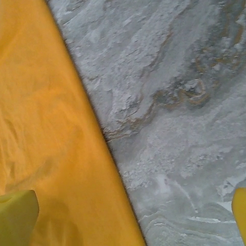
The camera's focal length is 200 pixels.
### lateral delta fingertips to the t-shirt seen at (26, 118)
Left: 15.8 centimeters

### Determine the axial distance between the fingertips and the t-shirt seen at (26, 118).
19.8 centimeters

